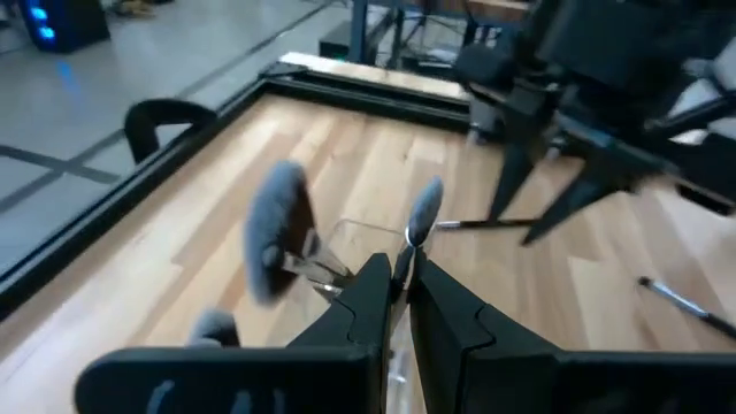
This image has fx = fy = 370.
Which is closer to where the photo was taken from, the silvery ferrule located at (450, 225) or the spot at (381, 161)?
the silvery ferrule located at (450, 225)
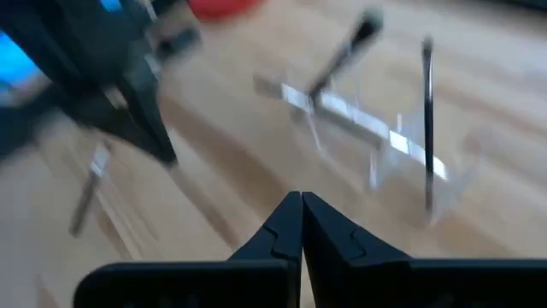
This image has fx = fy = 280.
Which is closer to where the photo was taken from, the spot at (471, 247) or the spot at (511, 67)?
the spot at (471, 247)
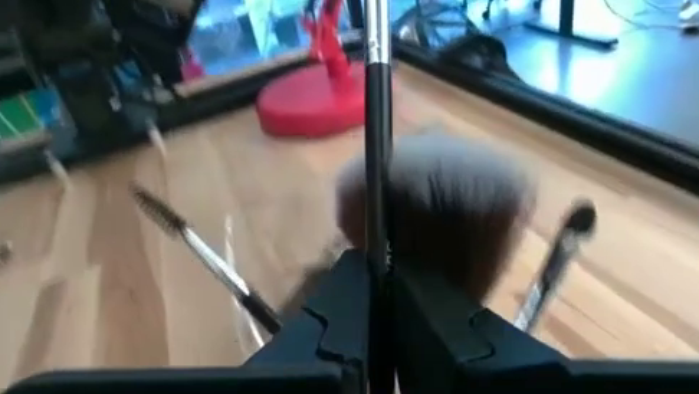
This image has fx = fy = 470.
Which is closer to where the photo was taken from, the spot at (568, 154) or the thin dark-handled brush located at (376, 86)?
the thin dark-handled brush located at (376, 86)
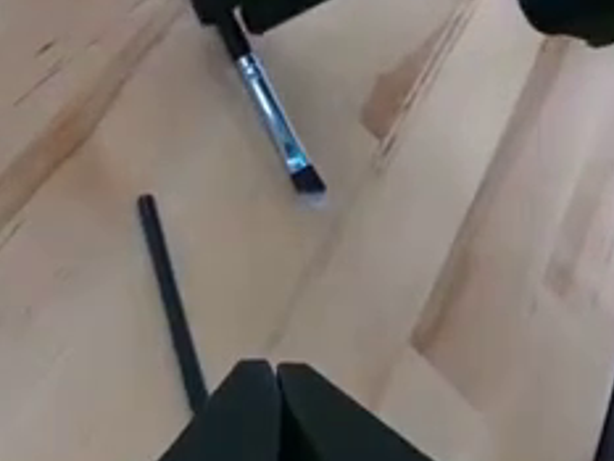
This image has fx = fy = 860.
Which is closer to where the photo was taken from, the spot at (233, 254) or the spot at (317, 56)?
the spot at (233, 254)
